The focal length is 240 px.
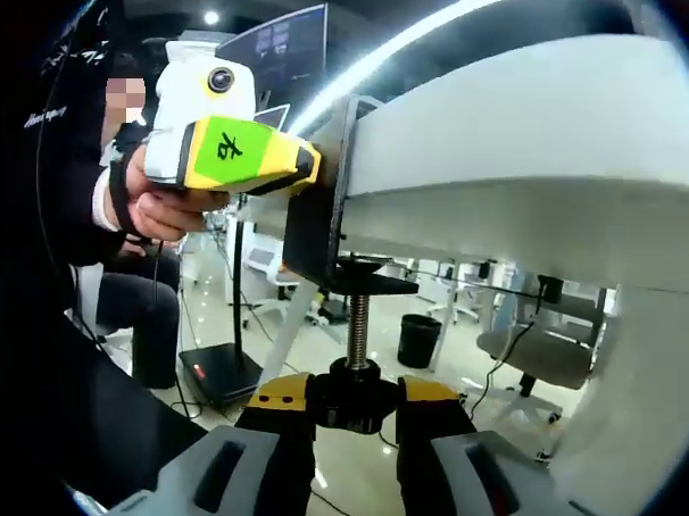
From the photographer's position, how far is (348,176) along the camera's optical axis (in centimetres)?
6.2

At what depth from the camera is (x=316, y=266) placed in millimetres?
72

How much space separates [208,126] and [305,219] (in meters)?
0.051

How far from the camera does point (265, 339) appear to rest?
4.745 ft

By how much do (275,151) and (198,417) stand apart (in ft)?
3.271

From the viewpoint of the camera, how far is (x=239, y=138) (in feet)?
0.209

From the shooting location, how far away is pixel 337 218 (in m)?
0.064

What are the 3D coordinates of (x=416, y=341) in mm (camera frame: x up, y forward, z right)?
(-501, 1332, 426)

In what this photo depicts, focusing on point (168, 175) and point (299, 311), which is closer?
point (168, 175)

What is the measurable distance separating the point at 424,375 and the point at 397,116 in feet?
4.816

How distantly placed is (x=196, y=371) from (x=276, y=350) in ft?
1.516

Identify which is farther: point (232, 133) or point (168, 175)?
point (168, 175)

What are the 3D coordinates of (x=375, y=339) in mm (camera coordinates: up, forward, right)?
(-614, 1736, 231)

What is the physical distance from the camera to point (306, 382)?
93 millimetres

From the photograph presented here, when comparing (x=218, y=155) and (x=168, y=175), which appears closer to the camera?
(x=218, y=155)

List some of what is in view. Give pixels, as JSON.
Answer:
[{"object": "desk", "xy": [532, 134]}]

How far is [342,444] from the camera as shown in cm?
67.3

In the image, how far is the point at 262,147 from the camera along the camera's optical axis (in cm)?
6.3
